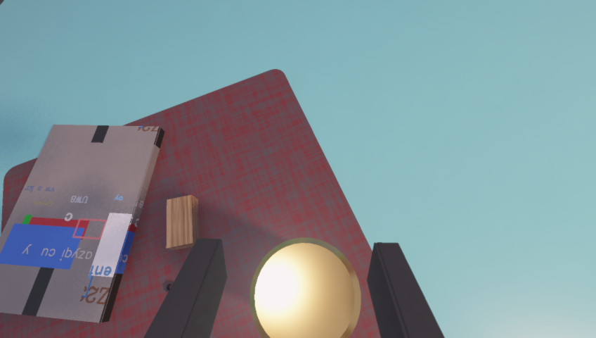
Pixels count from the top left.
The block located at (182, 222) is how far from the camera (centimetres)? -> 29.5 cm
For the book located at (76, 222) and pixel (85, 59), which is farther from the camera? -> Pixel (85, 59)
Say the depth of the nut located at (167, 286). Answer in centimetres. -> 28.3 cm
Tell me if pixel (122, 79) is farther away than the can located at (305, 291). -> Yep
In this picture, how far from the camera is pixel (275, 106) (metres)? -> 0.362 m
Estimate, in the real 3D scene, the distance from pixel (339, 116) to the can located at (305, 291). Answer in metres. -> 0.237 m
